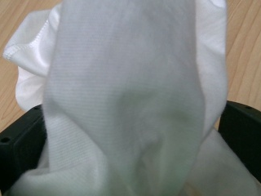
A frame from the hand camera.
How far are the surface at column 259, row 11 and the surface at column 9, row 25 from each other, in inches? 10.5 in
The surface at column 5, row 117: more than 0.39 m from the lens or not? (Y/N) N
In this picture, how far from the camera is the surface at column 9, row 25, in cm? 21.1 cm
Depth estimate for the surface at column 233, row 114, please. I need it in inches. 3.5 in
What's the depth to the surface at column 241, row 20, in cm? 16.0 cm
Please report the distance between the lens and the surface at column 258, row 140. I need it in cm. 7.6 cm
